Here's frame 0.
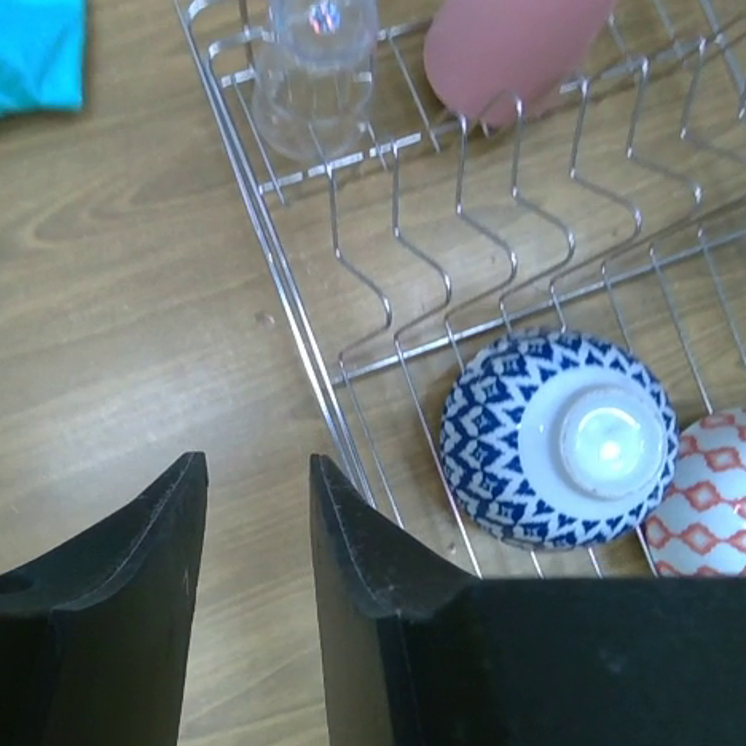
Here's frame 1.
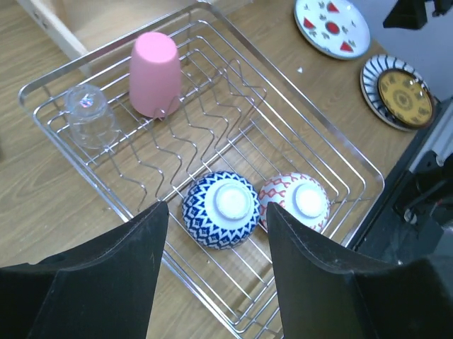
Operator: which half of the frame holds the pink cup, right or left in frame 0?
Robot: right
